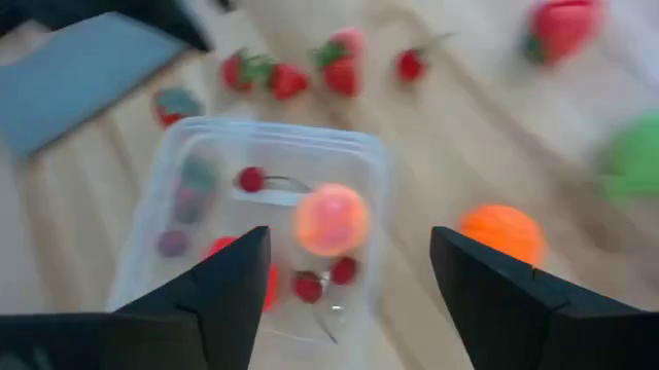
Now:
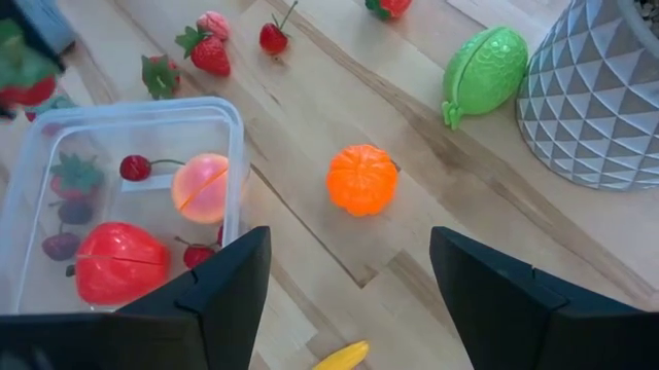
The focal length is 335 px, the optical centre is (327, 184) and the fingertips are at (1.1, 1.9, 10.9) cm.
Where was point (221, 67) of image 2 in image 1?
[353, 88]
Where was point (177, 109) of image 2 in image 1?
[315, 137]
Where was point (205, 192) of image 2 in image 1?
[333, 228]
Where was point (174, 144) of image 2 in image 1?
[297, 164]
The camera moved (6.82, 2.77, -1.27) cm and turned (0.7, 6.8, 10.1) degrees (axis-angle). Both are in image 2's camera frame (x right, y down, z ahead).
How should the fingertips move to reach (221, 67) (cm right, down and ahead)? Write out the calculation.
Match in image 1: (353, 88)
Lens distortion: small
Without the rotation = (353, 88) rotated by (-0.7, -6.8, -10.1) degrees = (297, 93)
Disparity in x = 297 - 221 = 76 px
Pixels from centre = 297 - 327 = -30 px
Depth = (focal length · move right - pixels from centre · move ahead) / disparity = (335 · 6.82 - (-30) · (-1.27)) / 76 = (2284.7 - 38.1) / 76 = 2246.6 / 76 = 29.6 cm
Right of the camera = (x - centre x) · depth / focal length = (221 - 327) · 29.6 / 335 = -9.4 cm
Down from the camera = (y - centre y) · depth / focal length = (67 - 184) · 29.6 / 335 = -10.3 cm
Offset = (right, down, depth) - fingertips = (-9.4, -10.3, 29.6) - (1.1, 1.9, 10.9) = (-10.5, -12.2, 18.7) cm
Between the fingers? no
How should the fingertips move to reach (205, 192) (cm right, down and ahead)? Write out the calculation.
Match in image 1: (333, 228)
Lens distortion: small
Without the rotation = (333, 228) rotated by (-0.7, -6.8, -10.1) degrees = (301, 234)
Disparity in x = 301 - 205 = 96 px
Pixels from centre = 301 - 327 = -26 px
Depth = (focal length · move right - pixels from centre · move ahead) / disparity = (335 · 6.82 - (-26) · (-1.27)) / 96 = (2284.7 - 33.02) / 96 = 2251.68 / 96 = 23.5 cm
Right of the camera = (x - centre x) · depth / focal length = (205 - 327) · 23.5 / 335 = -8.6 cm
Down from the camera = (y - centre y) · depth / focal length = (192 - 184) · 23.5 / 335 = 0.6 cm
Offset = (right, down, depth) - fingertips = (-8.6, 0.6, 23.5) - (1.1, 1.9, 10.9) = (-9.7, -1.3, 12.6) cm
Between the fingers? no
